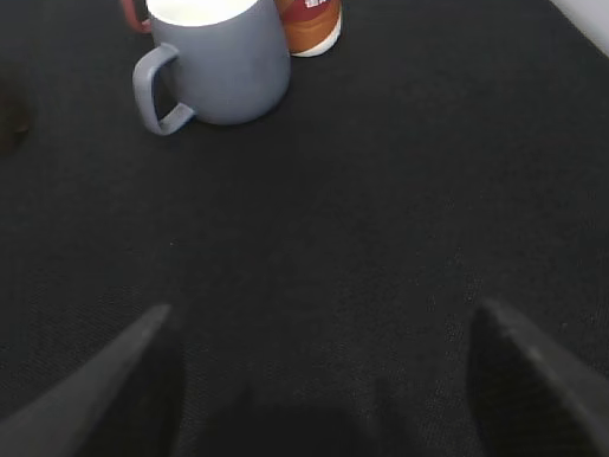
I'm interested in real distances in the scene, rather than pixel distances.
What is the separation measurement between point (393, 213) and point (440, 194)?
0.033 m

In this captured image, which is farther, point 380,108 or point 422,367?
point 380,108

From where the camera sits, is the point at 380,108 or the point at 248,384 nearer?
the point at 248,384

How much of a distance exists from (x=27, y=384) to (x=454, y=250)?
0.246m

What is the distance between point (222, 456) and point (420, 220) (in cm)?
17.2

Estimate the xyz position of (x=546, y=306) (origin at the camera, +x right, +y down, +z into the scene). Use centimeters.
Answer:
(12.9, 4.1, 30.5)

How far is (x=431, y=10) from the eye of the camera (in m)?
0.480

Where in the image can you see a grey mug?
[219, 52]

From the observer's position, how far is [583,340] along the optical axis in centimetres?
29.1

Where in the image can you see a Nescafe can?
(304, 4)

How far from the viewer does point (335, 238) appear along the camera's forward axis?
352 mm

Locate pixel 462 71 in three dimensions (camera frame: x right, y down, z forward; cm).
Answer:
(11.8, -11.7, 42.7)

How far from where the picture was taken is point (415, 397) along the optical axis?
0.938 feet

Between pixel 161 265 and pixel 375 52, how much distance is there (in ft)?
0.777

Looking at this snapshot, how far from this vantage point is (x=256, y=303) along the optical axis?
1.090ft

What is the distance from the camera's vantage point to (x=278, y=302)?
331mm

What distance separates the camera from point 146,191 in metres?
0.400

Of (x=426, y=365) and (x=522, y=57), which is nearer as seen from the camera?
(x=426, y=365)

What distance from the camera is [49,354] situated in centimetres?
33.2
